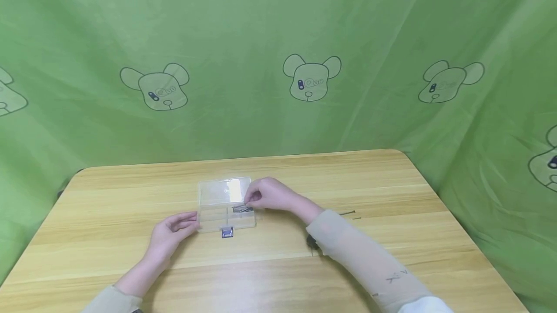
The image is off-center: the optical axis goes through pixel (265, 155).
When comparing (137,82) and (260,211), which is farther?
(260,211)

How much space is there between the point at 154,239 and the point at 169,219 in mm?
54

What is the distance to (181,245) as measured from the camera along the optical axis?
1.530 feet

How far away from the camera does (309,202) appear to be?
43.2 centimetres

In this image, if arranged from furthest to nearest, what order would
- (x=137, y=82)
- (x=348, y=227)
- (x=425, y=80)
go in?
(x=425, y=80), (x=137, y=82), (x=348, y=227)

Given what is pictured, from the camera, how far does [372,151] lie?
0.67 m

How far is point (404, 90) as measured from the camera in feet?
1.66

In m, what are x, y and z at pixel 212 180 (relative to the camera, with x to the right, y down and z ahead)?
(-0.142, 0.076, 0.568)

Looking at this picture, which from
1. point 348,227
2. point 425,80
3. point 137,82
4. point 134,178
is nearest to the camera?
point 348,227

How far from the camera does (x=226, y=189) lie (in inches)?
21.81

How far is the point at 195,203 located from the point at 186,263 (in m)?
0.15

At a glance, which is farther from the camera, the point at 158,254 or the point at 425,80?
the point at 425,80

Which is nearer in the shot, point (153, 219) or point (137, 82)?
point (137, 82)

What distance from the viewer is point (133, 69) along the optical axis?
0.39 m

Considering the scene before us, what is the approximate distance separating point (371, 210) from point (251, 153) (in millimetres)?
370

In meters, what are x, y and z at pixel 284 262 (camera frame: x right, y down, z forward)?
(0.040, 0.254, 0.445)

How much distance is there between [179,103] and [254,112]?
0.564 ft

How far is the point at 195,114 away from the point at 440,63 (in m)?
0.56

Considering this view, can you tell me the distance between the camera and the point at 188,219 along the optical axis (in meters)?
0.49

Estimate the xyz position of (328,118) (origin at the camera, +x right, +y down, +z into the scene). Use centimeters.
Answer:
(16.7, -10.8, 55.5)

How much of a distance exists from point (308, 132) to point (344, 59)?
224 millimetres

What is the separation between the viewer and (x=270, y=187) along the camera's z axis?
17.91 inches

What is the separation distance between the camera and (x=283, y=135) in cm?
58.7
